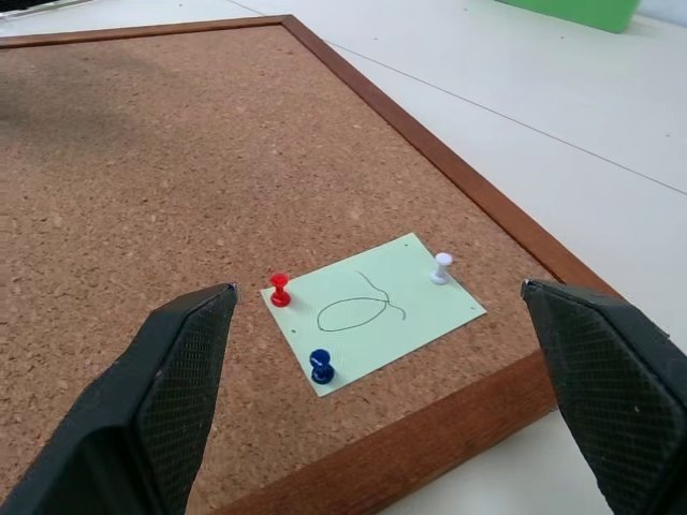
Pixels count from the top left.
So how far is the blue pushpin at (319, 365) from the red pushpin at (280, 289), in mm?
36 mm.
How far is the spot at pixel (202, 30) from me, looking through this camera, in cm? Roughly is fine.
36 cm.
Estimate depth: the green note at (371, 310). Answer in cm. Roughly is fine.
17 cm.
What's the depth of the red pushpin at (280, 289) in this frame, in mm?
159 mm.
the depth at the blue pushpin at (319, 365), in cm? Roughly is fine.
14 cm.
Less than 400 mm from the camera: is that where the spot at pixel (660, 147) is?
Yes.
